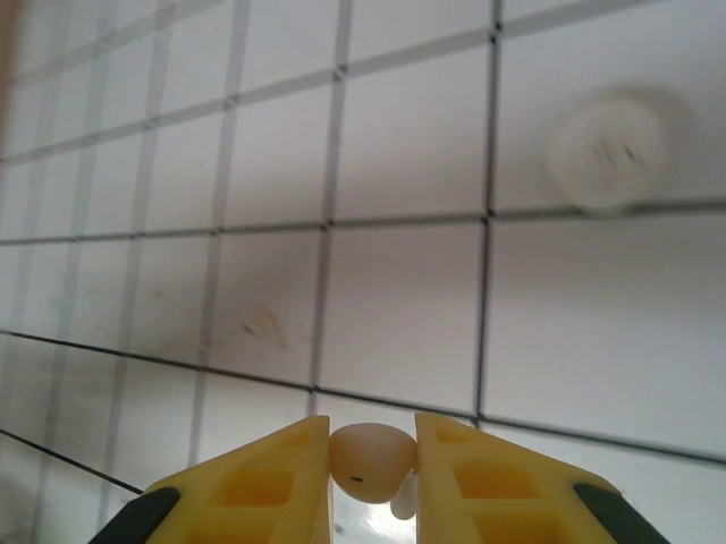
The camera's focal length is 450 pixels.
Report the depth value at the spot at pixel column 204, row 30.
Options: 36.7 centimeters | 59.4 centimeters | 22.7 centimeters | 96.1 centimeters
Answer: 36.7 centimeters
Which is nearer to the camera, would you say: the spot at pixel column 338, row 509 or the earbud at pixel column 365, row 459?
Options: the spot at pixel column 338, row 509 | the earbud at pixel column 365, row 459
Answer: the earbud at pixel column 365, row 459
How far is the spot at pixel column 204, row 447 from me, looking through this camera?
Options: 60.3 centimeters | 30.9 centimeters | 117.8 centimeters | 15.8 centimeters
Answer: 30.9 centimeters
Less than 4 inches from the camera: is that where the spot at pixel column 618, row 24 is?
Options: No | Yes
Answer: No
